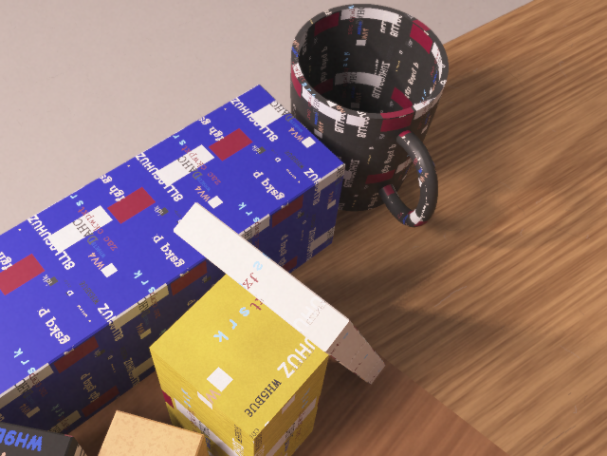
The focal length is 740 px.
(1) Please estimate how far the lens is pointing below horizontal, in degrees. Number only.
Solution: 58
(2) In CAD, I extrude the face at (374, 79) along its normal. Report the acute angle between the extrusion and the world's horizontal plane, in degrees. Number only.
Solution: 5
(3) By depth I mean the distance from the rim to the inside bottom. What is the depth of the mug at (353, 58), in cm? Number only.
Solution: 10
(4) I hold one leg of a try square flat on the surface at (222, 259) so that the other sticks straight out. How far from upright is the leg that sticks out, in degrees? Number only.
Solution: 22
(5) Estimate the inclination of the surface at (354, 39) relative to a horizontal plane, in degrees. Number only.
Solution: 88
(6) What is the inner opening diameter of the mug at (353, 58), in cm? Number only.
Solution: 8
